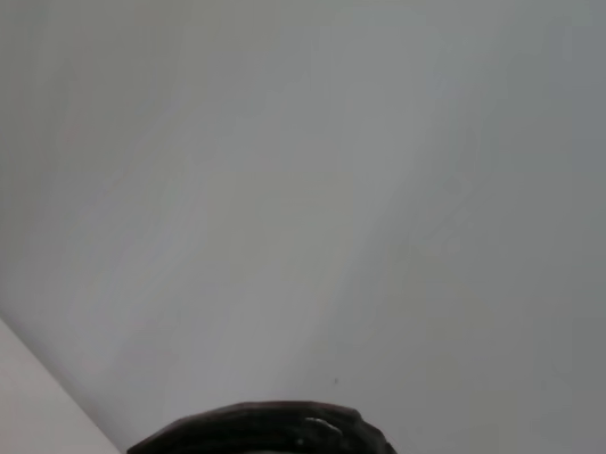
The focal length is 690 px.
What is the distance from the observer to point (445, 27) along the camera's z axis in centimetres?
49.3

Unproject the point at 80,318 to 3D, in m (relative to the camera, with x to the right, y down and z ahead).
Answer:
(-0.215, 0.088, 0.664)

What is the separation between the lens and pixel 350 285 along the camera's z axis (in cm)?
49.1

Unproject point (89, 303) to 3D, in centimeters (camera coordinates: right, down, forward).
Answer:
(-20.5, 7.3, 66.1)

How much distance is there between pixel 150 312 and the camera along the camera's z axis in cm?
60.6

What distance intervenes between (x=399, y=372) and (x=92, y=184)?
15.67 inches

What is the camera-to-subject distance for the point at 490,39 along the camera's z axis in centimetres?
47.0

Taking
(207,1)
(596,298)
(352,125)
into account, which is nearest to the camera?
(596,298)

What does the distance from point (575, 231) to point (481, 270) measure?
6.0cm

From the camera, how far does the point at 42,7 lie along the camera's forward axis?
2.782 ft

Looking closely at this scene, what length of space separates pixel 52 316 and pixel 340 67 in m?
0.384

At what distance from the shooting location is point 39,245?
2.428 ft

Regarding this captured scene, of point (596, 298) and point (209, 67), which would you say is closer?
point (596, 298)

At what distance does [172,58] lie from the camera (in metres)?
0.668

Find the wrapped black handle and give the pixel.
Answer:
(280, 432)

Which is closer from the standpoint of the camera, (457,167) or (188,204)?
(457,167)

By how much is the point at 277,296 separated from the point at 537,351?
0.649 ft

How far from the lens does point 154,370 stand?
58.5cm
